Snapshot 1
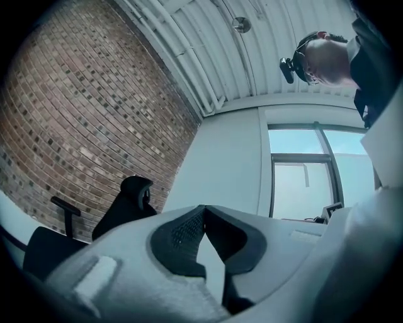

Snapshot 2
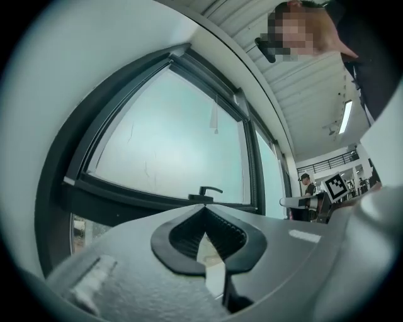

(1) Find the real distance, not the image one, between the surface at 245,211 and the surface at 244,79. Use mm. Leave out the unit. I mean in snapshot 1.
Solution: 1743
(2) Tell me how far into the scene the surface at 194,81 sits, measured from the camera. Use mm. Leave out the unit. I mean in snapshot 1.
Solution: 1080
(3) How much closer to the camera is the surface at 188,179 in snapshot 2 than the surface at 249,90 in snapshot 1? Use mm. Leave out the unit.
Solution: 897
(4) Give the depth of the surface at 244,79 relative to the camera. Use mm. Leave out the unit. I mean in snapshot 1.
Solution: 1152
